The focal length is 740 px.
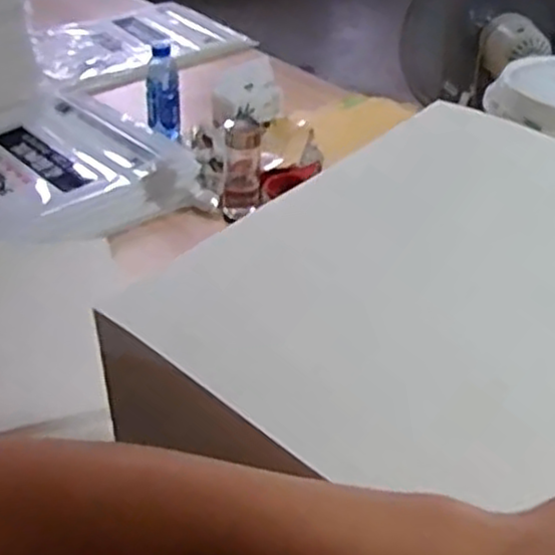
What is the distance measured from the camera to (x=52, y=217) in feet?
4.20

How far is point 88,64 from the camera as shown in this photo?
183.1cm

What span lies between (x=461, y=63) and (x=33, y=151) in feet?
3.11

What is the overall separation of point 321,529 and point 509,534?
6.3cm

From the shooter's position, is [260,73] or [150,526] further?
[260,73]

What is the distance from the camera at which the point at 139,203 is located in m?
1.36

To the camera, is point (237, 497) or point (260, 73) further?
point (260, 73)

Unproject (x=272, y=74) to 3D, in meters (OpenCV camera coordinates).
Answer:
(-0.012, -0.461, 1.657)

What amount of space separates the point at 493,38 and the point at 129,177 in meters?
0.85

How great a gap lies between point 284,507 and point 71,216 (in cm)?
110.1

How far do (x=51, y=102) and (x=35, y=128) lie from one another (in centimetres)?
8.7

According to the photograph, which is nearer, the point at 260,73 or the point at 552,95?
the point at 552,95

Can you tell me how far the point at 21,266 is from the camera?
123.0cm

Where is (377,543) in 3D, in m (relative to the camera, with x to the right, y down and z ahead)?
(0.034, 0.090, 0.265)

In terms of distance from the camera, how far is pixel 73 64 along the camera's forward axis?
182.8 cm

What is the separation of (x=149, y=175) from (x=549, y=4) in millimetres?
1077

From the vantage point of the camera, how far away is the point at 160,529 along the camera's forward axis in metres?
0.28

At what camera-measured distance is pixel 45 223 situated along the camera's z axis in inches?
50.01

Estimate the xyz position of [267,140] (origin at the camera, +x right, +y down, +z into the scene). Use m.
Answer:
(-0.023, -0.303, 1.616)

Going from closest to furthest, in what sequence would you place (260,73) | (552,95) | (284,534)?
(284,534) < (552,95) < (260,73)

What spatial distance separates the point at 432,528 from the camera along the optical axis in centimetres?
26.9

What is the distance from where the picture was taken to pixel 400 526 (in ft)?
0.89

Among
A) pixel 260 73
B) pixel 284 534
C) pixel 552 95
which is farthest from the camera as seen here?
pixel 260 73
